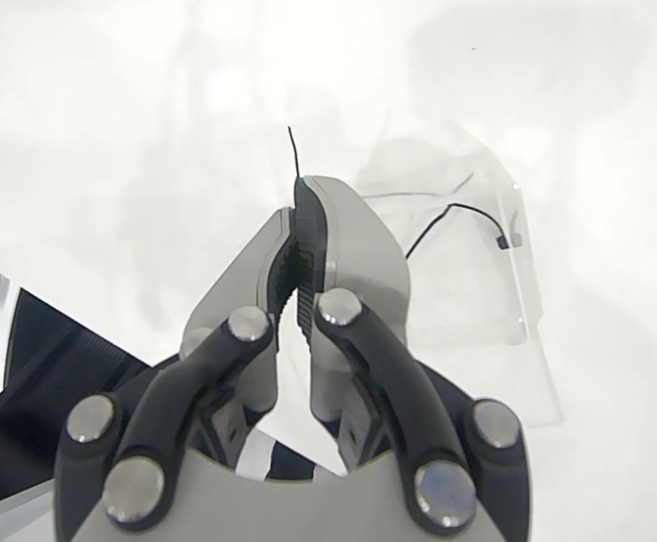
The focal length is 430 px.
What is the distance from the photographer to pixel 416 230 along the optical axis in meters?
0.176

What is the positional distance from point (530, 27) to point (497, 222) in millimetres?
70

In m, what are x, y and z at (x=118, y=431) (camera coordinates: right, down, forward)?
(-0.033, 0.027, 0.070)

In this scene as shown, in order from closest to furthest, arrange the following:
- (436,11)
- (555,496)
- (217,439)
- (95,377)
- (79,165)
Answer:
1. (217,439)
2. (436,11)
3. (79,165)
4. (555,496)
5. (95,377)

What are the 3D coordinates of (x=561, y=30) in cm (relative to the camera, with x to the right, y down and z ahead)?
(7.9, -7.9, 13.4)

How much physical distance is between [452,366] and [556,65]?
131 mm

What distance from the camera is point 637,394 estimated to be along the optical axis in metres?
0.197

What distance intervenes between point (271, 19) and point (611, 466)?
0.822ft

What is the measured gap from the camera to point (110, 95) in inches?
6.69

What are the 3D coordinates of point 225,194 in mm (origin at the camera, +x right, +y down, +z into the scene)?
(-42, -34, 184)

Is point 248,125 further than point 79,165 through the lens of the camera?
No

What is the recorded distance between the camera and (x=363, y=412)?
80 mm

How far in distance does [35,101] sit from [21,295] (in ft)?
2.140

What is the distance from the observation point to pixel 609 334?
0.185m

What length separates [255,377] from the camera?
8.5cm

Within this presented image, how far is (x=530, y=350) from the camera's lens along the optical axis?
7.67 inches

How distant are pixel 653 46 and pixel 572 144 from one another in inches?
1.49

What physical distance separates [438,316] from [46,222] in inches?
8.03

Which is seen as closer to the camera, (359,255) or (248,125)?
(359,255)

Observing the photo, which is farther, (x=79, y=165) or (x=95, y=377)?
(x=95, y=377)

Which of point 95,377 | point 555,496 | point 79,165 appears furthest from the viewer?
point 95,377

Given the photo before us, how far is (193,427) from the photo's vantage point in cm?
7.2

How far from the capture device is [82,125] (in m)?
0.180
